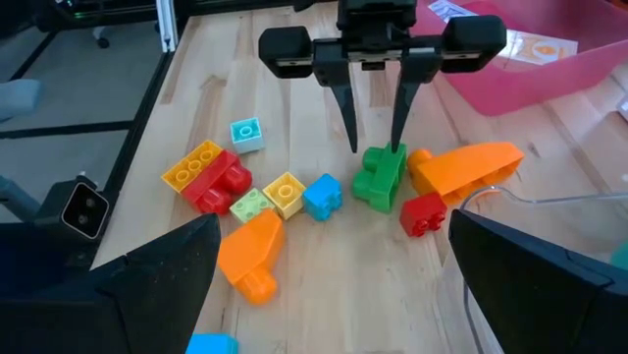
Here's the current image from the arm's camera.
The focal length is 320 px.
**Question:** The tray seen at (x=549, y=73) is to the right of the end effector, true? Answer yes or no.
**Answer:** yes

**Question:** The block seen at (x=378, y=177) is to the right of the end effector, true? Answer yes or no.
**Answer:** yes

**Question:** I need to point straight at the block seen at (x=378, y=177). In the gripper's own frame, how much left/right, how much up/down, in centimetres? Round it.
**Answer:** 5 centimetres to the right / 5 centimetres down

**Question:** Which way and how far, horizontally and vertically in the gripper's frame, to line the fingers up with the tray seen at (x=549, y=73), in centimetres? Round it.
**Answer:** 24 centimetres to the right / 4 centimetres up

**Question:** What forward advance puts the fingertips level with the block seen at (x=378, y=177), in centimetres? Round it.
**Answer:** 18 centimetres

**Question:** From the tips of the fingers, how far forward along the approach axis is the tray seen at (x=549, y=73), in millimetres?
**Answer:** 254 millimetres

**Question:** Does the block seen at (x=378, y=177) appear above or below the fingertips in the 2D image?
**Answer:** above

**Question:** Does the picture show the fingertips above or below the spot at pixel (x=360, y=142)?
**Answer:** below

